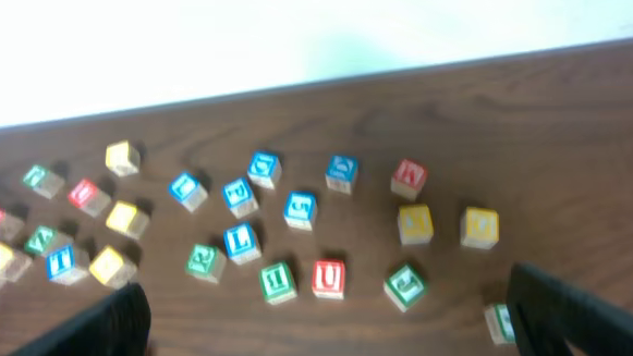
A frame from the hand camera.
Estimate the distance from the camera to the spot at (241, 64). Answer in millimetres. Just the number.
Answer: 486
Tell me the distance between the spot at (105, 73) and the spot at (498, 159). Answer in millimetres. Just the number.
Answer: 528
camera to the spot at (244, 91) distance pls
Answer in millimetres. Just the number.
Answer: 528
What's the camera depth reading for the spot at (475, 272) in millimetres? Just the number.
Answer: 369
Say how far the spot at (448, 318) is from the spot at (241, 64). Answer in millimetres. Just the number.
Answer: 402
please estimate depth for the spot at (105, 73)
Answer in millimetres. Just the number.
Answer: 480
